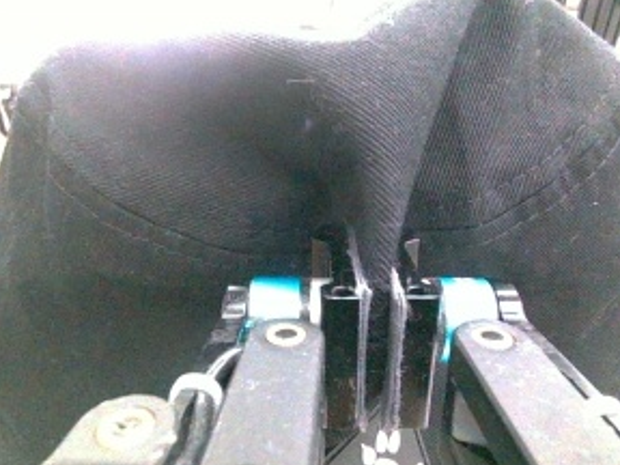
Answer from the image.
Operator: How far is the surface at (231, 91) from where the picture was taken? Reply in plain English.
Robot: Somewhere near 3.4 inches.
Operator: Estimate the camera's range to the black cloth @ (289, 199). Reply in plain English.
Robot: Roughly 3.7 inches from the viewpoint.
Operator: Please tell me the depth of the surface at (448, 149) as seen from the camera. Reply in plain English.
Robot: Maybe 3.8 inches.
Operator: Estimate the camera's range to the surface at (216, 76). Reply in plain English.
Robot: Estimated at 3.4 inches.
